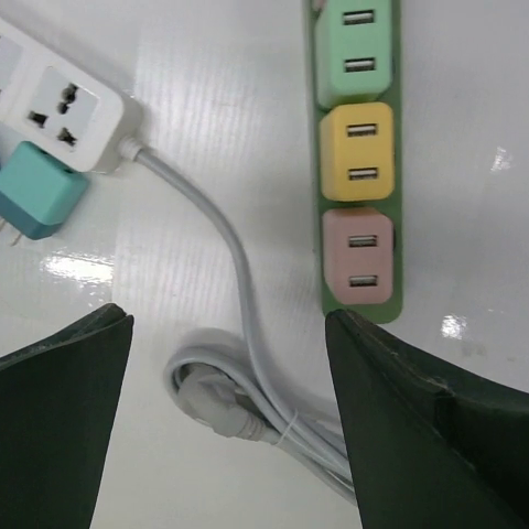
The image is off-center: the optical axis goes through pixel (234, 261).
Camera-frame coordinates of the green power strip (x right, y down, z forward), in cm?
(8.5, 3.0, 24.4)

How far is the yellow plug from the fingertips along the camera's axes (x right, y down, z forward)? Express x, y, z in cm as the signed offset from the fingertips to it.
(5.4, -7.3, 3.3)

